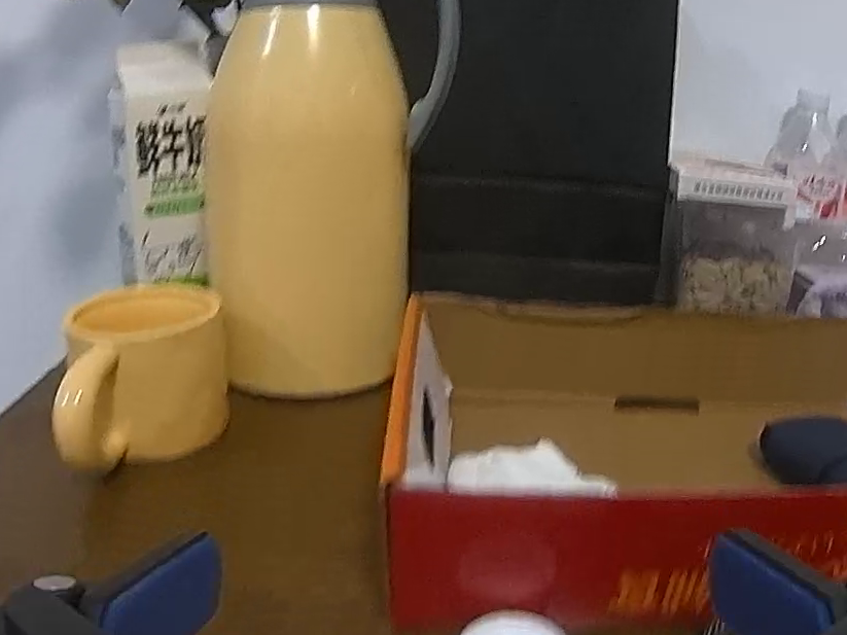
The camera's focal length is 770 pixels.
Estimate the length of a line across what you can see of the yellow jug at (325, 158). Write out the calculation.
Physical size: about 13.0 cm
Edge pixels: (204, 134), (406, 175)
Size in pixels = sqrt((406 - 204)^2 + (175 - 134)^2) = 206 px
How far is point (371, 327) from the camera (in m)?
0.490
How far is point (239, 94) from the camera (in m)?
0.429
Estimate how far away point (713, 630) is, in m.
0.257
